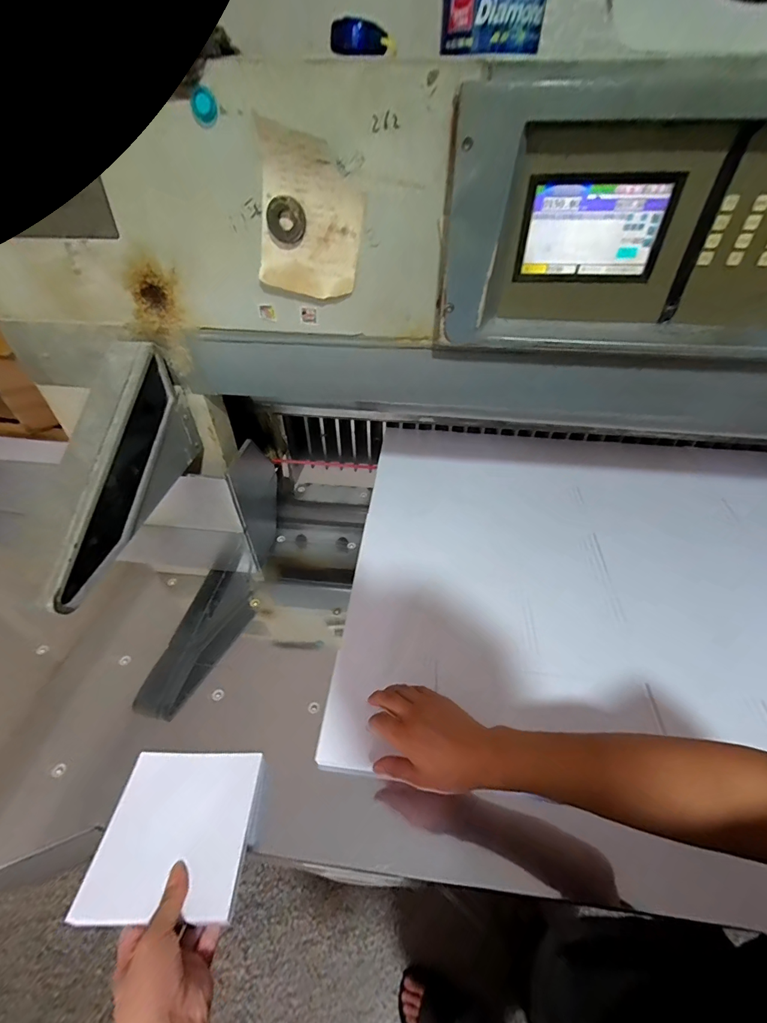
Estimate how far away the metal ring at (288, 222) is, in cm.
51.2
